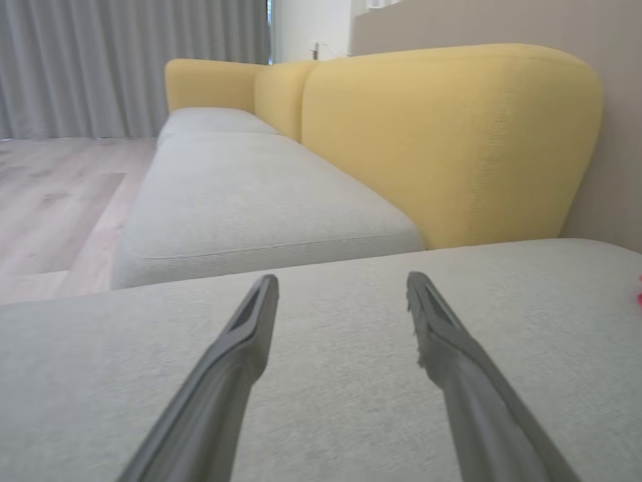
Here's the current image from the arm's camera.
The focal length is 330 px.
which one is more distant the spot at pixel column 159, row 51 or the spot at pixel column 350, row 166 spot at pixel column 159, row 51
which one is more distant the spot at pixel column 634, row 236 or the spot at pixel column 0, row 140 spot at pixel column 0, row 140
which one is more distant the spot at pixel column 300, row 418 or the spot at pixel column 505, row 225 spot at pixel column 505, row 225
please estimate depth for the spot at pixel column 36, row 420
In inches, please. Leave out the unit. 8.0
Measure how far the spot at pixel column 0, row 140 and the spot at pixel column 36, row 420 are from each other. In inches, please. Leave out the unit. 151.3
